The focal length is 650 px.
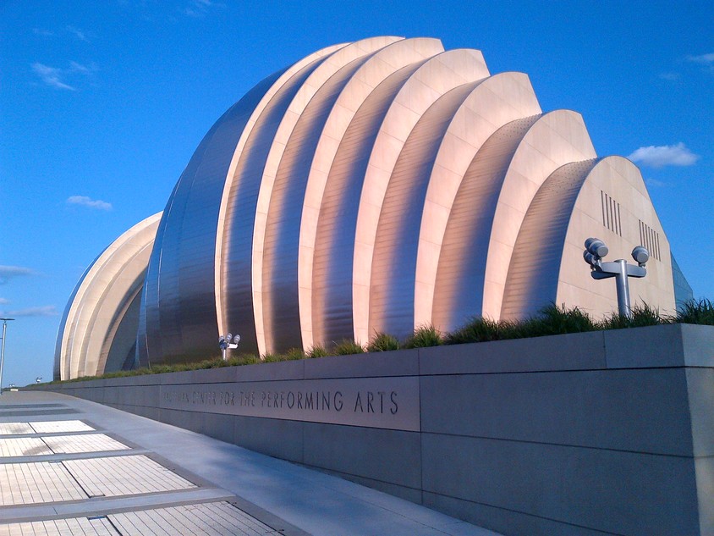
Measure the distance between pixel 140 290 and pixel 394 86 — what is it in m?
33.1

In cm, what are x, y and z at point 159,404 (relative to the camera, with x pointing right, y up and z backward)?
(-701, -483, -2300)

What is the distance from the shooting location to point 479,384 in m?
9.49

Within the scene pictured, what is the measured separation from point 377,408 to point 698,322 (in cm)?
547

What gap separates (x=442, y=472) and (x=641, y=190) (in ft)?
69.6

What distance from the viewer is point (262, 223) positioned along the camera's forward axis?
2323cm

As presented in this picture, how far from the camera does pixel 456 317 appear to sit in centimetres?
1967

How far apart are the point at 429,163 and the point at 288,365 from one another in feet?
31.4

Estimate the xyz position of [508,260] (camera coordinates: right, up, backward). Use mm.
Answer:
(4738, 239, -20344)

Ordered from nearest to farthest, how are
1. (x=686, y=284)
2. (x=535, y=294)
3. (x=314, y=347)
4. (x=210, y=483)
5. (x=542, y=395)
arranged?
1. (x=542, y=395)
2. (x=210, y=483)
3. (x=314, y=347)
4. (x=535, y=294)
5. (x=686, y=284)

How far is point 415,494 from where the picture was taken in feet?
34.1

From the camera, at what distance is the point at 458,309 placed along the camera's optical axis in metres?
19.6

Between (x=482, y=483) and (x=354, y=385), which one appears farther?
(x=354, y=385)

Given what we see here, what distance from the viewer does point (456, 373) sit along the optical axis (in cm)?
994

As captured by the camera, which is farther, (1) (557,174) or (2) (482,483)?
(1) (557,174)

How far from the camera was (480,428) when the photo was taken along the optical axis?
367 inches

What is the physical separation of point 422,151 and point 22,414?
19230 millimetres

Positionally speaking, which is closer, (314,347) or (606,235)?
(314,347)

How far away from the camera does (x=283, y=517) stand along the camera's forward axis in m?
9.43

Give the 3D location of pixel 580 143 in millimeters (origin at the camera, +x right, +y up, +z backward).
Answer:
(8956, 4977, -25953)

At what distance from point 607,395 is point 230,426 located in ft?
37.9

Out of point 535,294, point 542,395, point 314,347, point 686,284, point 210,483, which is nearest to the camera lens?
point 542,395

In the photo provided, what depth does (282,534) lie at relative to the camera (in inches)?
335
